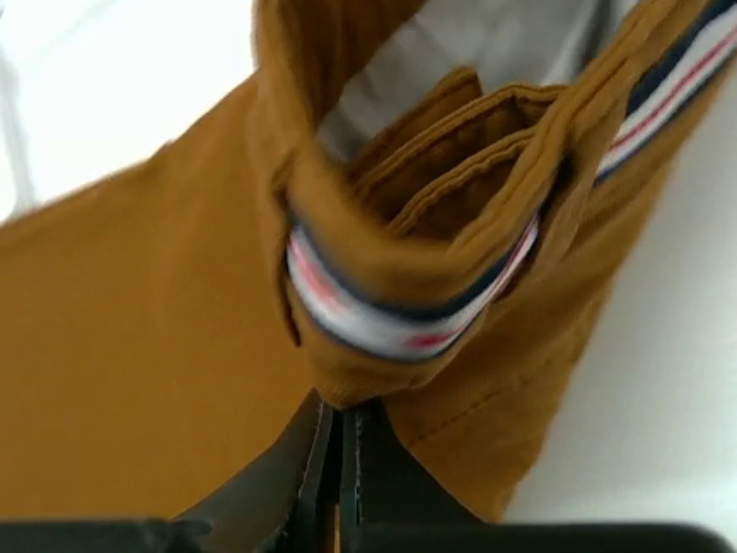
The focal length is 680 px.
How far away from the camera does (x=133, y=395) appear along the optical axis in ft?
1.016

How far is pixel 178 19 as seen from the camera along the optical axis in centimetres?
36.8

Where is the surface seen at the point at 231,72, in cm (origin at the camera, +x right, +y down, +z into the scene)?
(-7.0, -10.3, 34.7)

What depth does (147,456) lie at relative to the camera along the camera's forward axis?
0.303m

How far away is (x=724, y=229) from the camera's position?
0.753 ft

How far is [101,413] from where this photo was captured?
317 mm

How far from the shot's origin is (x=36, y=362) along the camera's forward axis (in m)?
0.338

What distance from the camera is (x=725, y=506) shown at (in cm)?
22.3

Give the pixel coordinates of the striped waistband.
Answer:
(408, 313)

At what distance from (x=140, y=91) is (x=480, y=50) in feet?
0.775

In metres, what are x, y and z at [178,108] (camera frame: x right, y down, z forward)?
(-0.102, -0.090, 0.365)

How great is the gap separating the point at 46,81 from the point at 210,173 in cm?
19.2

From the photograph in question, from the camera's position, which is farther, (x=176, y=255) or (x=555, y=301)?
(x=176, y=255)

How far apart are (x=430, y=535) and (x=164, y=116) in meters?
0.370

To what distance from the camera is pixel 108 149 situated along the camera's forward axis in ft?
1.285

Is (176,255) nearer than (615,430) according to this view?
No

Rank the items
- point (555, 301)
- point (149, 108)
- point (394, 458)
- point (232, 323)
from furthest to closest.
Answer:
point (149, 108), point (232, 323), point (555, 301), point (394, 458)

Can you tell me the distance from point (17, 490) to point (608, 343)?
11.56 inches
